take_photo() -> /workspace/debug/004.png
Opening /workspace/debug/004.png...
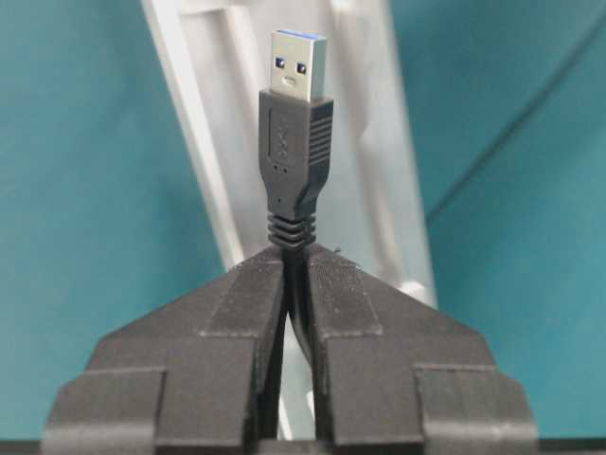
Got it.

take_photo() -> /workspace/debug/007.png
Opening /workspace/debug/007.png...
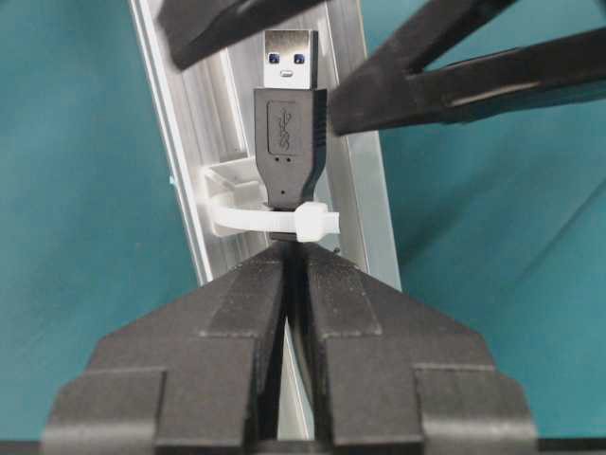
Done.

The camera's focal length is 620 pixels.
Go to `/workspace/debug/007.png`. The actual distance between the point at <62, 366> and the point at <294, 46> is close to 126 millimetres.
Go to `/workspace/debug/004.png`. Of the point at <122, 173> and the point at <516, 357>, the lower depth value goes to the point at <122, 173>.
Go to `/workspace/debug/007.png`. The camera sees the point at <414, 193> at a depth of 229 millimetres.
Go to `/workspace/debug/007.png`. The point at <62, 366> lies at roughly 200 millimetres from the camera.
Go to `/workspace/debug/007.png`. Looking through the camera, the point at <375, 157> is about 193 millimetres away.
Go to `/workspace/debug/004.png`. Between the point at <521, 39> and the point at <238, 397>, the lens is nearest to the point at <238, 397>.
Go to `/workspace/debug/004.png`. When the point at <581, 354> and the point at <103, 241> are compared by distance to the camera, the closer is the point at <103, 241>.
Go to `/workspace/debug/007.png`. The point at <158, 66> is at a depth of 166 millimetres.
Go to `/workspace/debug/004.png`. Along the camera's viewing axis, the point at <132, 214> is 186 millimetres out.
